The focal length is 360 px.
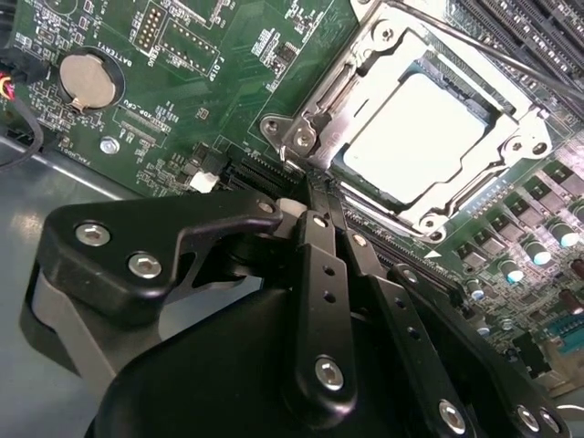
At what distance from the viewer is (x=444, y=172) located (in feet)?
0.483

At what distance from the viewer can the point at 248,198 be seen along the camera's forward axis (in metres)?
0.110

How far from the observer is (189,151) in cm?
15.3

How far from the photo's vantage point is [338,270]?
0.095 m

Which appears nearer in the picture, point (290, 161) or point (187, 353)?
point (187, 353)

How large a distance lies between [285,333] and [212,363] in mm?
17

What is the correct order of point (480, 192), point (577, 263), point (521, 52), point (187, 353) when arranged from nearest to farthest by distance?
1. point (187, 353)
2. point (521, 52)
3. point (480, 192)
4. point (577, 263)

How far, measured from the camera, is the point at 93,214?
75mm

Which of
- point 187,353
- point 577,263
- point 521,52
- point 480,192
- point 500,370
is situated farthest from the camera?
point 577,263

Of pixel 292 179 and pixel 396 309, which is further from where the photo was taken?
pixel 292 179

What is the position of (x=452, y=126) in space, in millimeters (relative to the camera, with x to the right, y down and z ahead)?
(61, -34, 135)

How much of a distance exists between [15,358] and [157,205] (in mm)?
253

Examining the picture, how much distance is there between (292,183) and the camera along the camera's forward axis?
0.161 meters

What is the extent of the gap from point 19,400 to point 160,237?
256 millimetres

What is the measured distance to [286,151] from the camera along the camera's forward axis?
14.7 cm

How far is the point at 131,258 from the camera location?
0.230ft

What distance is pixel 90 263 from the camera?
0.213 ft

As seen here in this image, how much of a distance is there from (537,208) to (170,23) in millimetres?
169

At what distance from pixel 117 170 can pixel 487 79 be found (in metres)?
0.154

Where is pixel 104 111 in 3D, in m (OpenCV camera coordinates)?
(-0.075, -0.043, 0.145)

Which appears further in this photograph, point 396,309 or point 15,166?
point 15,166

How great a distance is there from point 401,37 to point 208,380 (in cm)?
11.7

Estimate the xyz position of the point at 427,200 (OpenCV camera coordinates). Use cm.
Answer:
(5.9, -0.7, 15.5)
